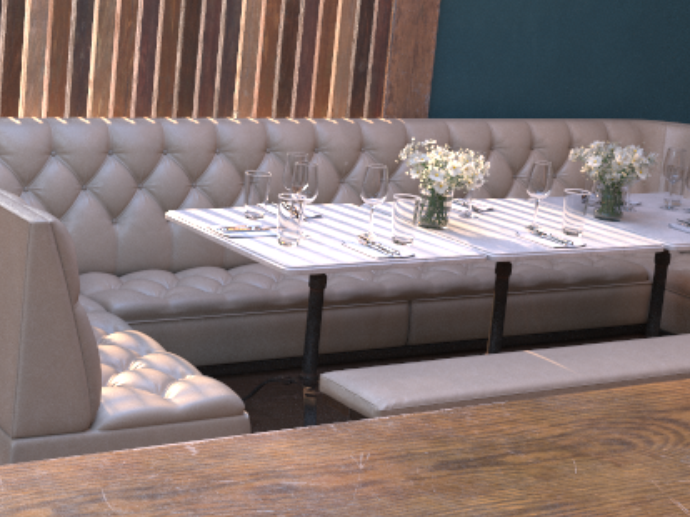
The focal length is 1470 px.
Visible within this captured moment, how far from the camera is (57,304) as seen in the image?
3.96 metres

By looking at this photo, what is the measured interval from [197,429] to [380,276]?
1826 mm

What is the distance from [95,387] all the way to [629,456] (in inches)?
87.6

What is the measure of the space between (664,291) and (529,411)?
3.76m

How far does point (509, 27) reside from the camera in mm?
6951

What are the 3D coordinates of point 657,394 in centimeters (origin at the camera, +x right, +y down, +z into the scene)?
(51, 22, 248)

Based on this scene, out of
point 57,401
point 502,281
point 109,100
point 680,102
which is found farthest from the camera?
point 680,102

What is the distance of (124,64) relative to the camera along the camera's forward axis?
5820 mm

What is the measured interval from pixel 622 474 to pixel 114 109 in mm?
4071

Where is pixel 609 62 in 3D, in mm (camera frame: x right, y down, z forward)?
(1306, -974, 7365)

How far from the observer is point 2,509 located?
5.74 feet

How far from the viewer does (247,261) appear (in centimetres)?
598

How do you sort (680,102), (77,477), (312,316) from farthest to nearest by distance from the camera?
(680,102) > (312,316) > (77,477)

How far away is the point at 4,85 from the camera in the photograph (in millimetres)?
5556

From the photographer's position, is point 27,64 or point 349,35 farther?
point 349,35

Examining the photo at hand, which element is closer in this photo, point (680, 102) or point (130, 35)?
point (130, 35)

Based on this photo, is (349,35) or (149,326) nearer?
(149,326)

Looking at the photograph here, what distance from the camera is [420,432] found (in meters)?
2.17

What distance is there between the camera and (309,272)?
4478mm

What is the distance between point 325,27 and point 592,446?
4336 millimetres

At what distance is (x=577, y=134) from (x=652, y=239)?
1.66 m

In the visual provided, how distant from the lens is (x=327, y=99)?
6.41 meters

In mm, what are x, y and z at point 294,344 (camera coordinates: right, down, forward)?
(-196, 323, 5632)
